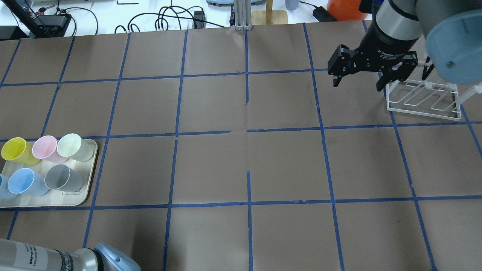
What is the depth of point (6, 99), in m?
0.993
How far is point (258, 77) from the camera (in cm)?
97.3
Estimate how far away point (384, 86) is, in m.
0.542
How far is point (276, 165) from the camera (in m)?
0.827
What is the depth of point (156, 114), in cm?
93.6
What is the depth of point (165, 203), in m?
0.798
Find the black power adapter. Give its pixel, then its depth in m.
(321, 14), 1.156 m
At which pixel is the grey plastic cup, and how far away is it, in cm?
(58, 176), 80.3 cm
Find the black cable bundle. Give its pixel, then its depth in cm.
(197, 15), 121.5 cm
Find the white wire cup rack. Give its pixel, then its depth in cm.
(434, 99), 88.8 cm
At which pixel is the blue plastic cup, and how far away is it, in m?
(23, 180), 0.803 m
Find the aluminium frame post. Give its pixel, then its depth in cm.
(243, 8), 97.1 cm
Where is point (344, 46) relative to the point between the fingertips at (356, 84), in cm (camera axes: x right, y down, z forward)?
-6.1, -5.3, -8.8
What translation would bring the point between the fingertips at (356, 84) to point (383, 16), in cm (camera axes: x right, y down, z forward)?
-3.9, -6.6, -18.0
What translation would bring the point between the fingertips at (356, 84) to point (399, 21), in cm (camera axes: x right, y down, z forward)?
-2.6, -5.1, -19.8
